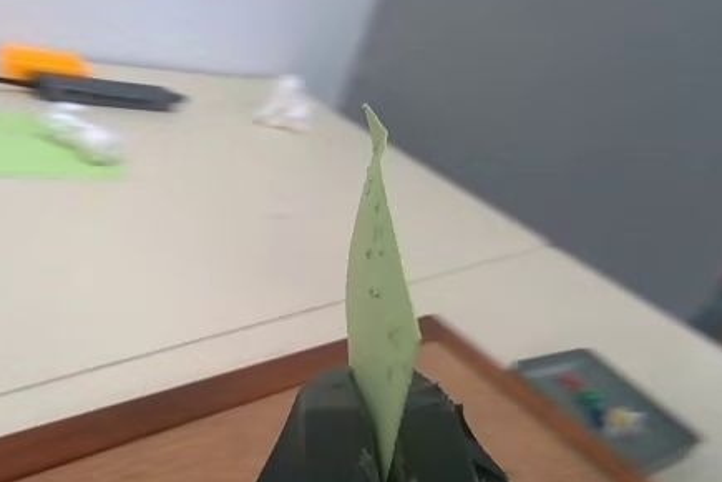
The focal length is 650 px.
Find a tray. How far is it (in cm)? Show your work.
Pixel: (555, 373)
Edge pixels: (545, 354), (680, 461)
Size in the image = √((680 - 545)² + (461 - 354)²) = 172 px
Real size ≈ 9.8 cm
Depth = focal length × real size / size in the image = 650 × 9.8 / 172 = 37.0 cm
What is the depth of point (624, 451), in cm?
35.5
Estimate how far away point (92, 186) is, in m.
0.423
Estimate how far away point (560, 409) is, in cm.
34.7
